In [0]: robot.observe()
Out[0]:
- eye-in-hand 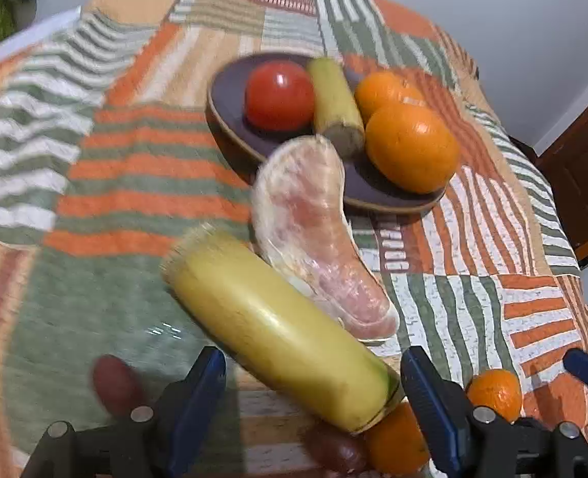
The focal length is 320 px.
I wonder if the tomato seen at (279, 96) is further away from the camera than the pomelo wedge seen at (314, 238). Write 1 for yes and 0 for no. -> 1
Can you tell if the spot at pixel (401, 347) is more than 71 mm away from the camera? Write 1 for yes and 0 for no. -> 1
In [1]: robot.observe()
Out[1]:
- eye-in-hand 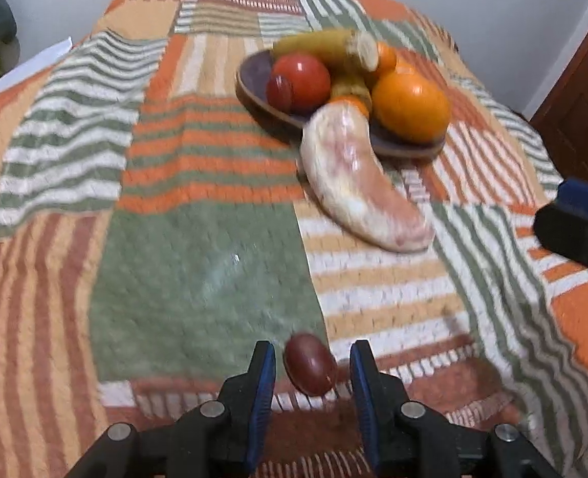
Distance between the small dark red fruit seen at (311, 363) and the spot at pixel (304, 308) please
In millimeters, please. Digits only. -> 33
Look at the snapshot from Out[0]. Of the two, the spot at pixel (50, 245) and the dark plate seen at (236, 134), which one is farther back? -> dark plate seen at (236, 134)
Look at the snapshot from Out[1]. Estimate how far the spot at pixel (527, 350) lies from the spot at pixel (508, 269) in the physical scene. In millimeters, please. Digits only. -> 66
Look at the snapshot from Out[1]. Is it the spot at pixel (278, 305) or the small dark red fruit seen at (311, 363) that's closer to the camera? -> small dark red fruit seen at (311, 363)
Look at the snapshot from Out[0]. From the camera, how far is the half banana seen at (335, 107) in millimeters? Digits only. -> 191
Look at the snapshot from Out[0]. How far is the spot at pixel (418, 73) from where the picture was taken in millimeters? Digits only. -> 345
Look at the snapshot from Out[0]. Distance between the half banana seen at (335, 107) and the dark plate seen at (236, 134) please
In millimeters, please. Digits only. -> 66
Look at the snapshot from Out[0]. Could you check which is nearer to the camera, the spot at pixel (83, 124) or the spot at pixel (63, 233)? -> spot at pixel (63, 233)
